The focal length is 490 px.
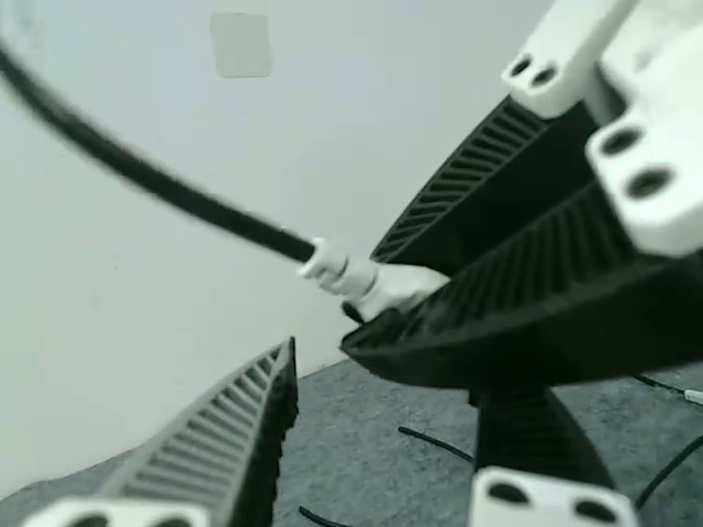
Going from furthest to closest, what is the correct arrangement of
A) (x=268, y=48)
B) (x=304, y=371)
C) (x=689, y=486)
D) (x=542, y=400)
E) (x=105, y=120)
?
(x=304, y=371) → (x=268, y=48) → (x=105, y=120) → (x=689, y=486) → (x=542, y=400)

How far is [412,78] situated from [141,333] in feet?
1.340

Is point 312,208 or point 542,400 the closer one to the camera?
point 542,400

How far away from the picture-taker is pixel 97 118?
43.6 cm

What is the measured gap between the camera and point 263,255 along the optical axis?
0.534 m

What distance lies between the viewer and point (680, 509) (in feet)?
1.079

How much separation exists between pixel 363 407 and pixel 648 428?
25.0 cm

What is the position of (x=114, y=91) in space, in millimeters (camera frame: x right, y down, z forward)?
(-206, -152, 438)

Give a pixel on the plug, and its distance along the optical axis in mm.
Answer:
(378,288), 118 mm

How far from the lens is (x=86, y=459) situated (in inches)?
19.20

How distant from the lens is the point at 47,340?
1.481 ft

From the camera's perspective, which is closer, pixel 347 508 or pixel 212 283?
pixel 347 508

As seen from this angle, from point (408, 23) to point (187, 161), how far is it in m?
0.296

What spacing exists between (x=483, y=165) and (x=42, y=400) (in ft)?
1.595

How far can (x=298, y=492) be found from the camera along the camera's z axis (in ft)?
1.334

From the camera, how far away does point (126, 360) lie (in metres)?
0.488

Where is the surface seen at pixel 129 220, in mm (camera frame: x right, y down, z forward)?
(-205, -41, 464)

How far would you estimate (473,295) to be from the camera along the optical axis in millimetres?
88
